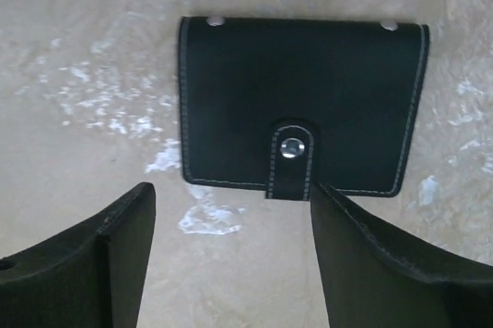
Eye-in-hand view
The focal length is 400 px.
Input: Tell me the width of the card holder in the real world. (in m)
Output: 0.104
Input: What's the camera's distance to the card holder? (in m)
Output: 0.175
